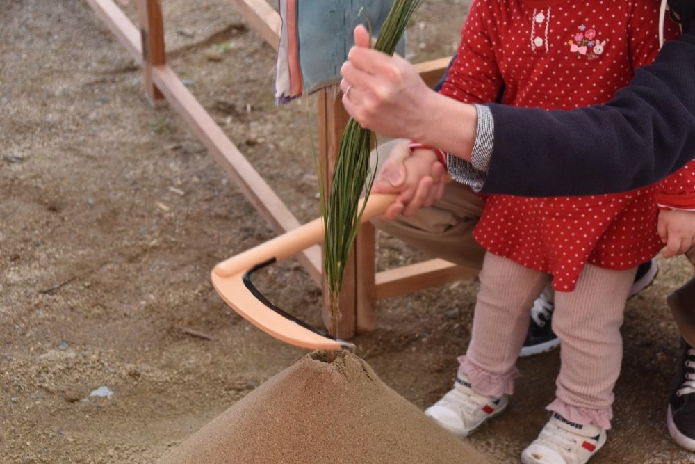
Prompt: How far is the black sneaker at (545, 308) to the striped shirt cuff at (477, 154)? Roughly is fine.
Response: 0.7 m

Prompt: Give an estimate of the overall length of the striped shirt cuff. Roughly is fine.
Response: 0.1 m

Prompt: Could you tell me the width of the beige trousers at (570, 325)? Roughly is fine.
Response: 0.2 m

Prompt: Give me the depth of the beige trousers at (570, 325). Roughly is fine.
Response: 1.9 m

